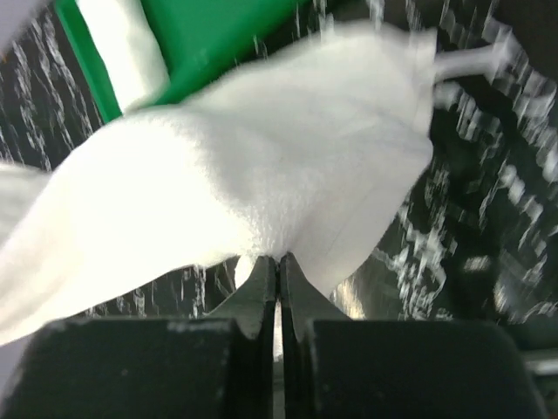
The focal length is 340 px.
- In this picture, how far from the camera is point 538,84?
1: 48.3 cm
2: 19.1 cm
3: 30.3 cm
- 3
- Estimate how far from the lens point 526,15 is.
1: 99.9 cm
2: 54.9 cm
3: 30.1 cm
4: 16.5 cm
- 3
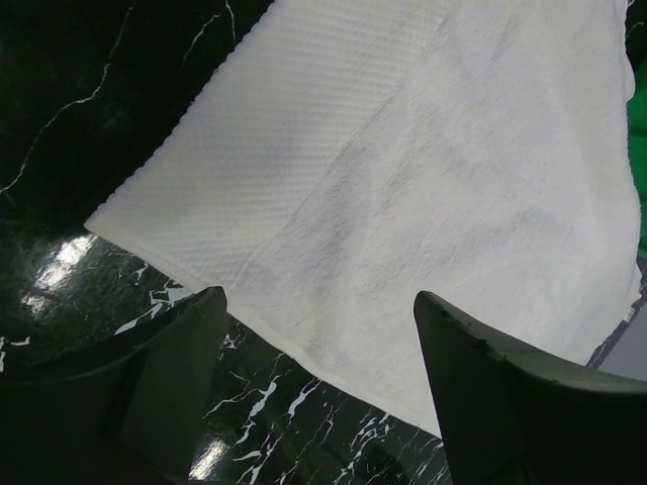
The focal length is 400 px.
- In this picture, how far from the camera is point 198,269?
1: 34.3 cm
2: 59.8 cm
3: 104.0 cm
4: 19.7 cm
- 4
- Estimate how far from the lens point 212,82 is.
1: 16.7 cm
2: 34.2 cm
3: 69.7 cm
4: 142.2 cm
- 1
